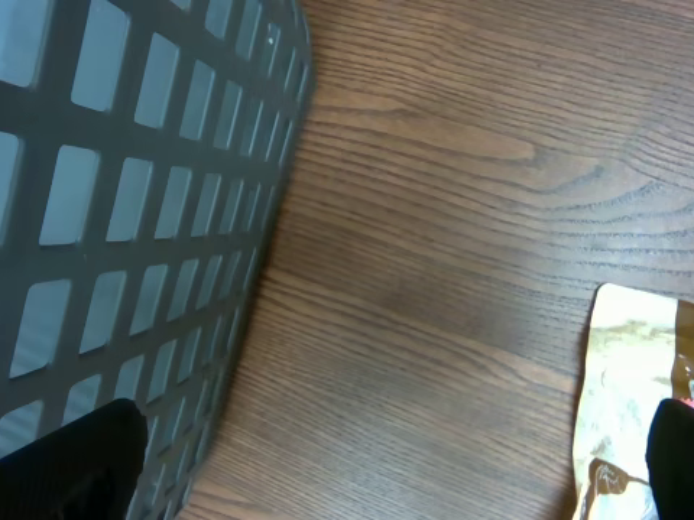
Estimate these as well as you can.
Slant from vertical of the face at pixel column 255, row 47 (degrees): 8
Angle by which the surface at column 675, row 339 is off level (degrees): 38
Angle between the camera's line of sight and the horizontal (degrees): 74
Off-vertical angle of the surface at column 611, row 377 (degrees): 71
